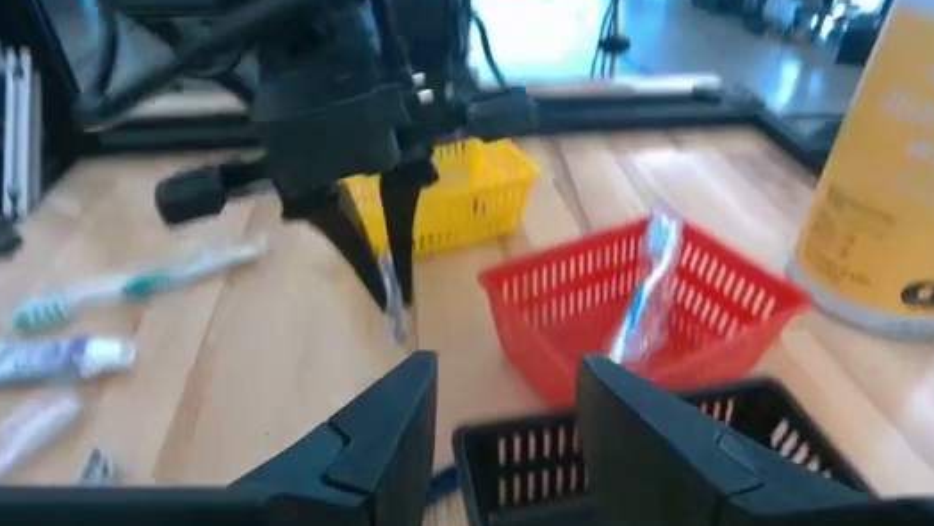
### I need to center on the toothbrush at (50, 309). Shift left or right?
Left, no doubt.

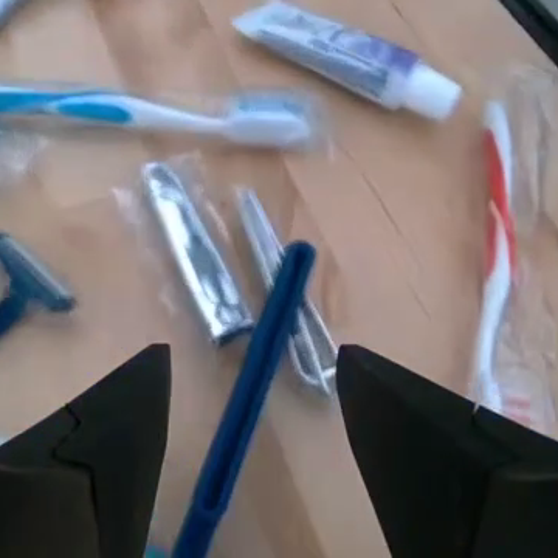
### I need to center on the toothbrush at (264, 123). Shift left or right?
Right, no doubt.

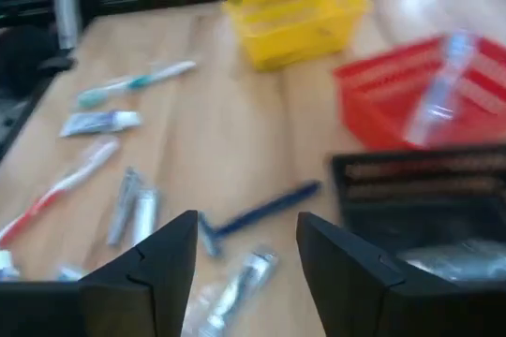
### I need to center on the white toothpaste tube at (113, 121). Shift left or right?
Left, no doubt.

